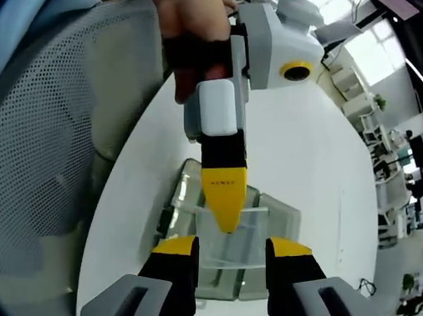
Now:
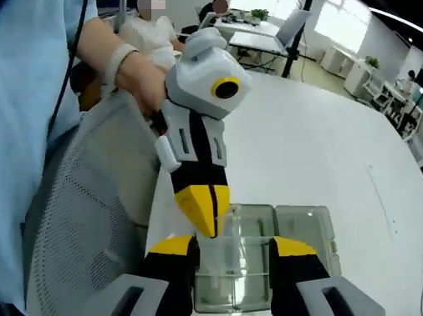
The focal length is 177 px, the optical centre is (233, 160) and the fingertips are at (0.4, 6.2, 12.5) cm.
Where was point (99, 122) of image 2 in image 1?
[109, 20]
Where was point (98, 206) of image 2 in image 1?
[64, 119]
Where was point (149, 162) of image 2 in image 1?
[141, 91]
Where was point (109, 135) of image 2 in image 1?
[114, 42]
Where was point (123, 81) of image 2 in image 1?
out of view
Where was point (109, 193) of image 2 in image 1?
[84, 109]
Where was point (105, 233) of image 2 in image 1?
[62, 153]
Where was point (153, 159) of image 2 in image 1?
[147, 90]
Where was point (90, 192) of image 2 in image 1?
[63, 100]
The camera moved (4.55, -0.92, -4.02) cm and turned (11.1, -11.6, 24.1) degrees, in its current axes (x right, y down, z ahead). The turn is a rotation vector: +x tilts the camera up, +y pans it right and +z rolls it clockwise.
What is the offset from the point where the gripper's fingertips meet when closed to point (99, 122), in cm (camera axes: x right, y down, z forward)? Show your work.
Match in image 1: (109, 20)
Lens distortion: too large to triangulate
Estimated depth ≈ 20.3 cm
Right of the camera ≈ -19.6 cm
Down from the camera ≈ -5.6 cm
Offset = (right, down, depth) − fingertips = (-19.6, -5.6, 20.3) − (0.4, 6.2, 12.5) = (-20.0, -11.8, 7.8) cm
Is that point where the fingertips would close? no
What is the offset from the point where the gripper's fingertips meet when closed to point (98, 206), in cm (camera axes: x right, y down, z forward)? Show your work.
Match in image 1: (64, 119)
Lens distortion: too large to triangulate
Estimated depth ≈ 19.8 cm
Right of the camera ≈ -19.8 cm
Down from the camera ≈ 6.8 cm
Offset = (right, down, depth) − fingertips = (-19.8, 6.8, 19.8) − (0.4, 6.2, 12.5) = (-20.2, 0.6, 7.3) cm
Is that point where the fingertips would close? no
